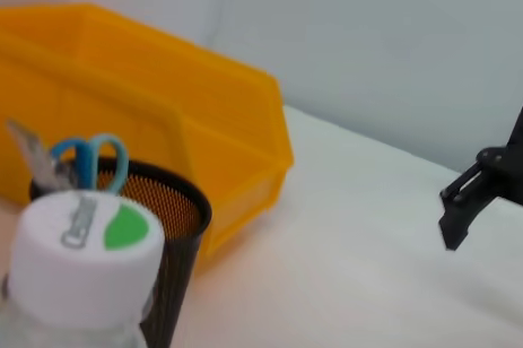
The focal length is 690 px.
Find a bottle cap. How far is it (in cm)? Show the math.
Location: (86, 246)
Edges: (12, 248), (156, 272)
Apparent size = √((156 − 12)² + (272 − 248)²) = 146 px
Actual size ≈ 3.0 cm
Distance = focal length × actual size ÷ apparent size = 690 × 3.0 ÷ 146 = 14.2 cm
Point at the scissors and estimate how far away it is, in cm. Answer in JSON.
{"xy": [86, 149], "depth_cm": 28.7}
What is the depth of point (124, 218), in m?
0.16
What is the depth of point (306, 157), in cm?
72.2
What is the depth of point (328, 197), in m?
0.64
